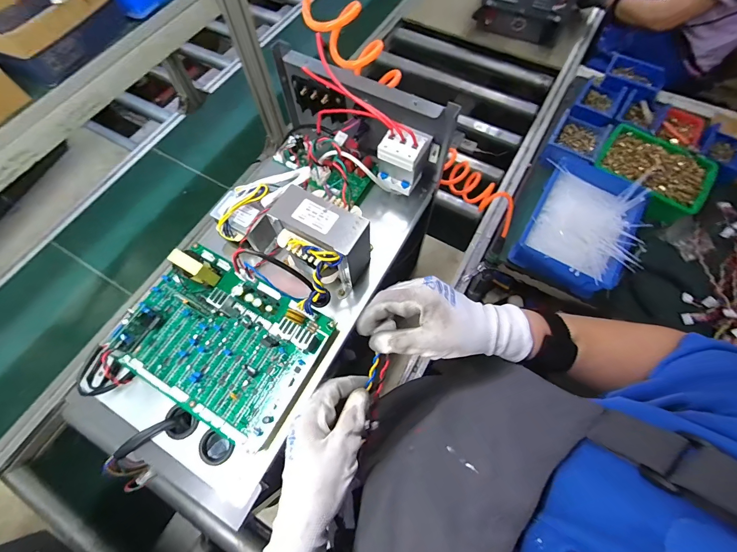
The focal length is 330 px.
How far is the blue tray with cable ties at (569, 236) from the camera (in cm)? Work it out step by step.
Endpoints: (610, 173), (553, 284)
Real size ≈ 29.5 cm
Size in the image = sqrt((610 - 553)^2 + (284 - 173)^2) = 125 px
Depth = focal length * real size / size in the image = 330 * 29.5 / 125 = 77.9 cm
